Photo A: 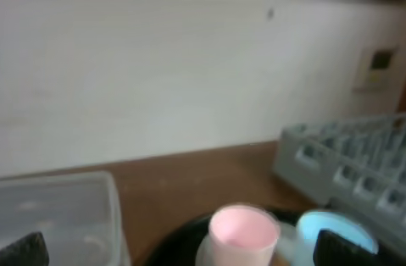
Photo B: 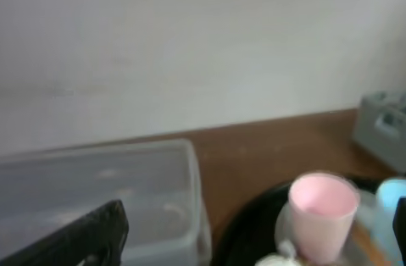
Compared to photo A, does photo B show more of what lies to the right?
No
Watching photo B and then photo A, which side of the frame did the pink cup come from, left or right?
Right
